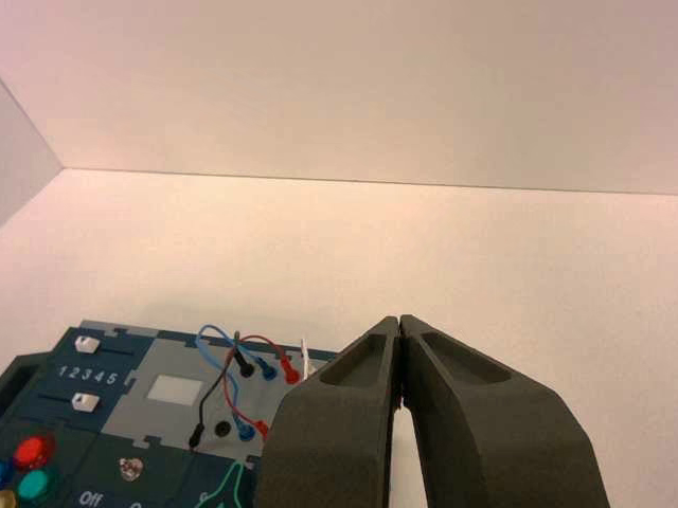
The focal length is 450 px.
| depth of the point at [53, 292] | 68 centimeters. |
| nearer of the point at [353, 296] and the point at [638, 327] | The point at [638, 327]. |
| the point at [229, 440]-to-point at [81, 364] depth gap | 9 centimeters. |
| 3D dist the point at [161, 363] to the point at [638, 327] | 50 centimeters. |
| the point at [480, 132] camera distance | 60 centimeters. |
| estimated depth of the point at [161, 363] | 45 centimeters. |
